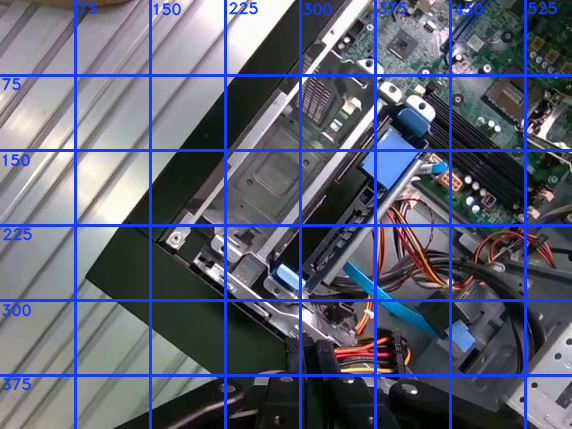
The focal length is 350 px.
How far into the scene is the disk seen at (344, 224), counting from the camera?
195 mm
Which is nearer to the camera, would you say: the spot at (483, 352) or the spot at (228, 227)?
The spot at (228, 227)
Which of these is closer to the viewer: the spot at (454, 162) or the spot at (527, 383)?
The spot at (527, 383)
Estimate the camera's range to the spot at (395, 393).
101 mm
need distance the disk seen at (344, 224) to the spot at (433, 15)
256 mm
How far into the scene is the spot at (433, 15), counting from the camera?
326 mm
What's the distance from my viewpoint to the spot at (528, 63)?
329 mm
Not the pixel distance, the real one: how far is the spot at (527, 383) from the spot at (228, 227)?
190 mm
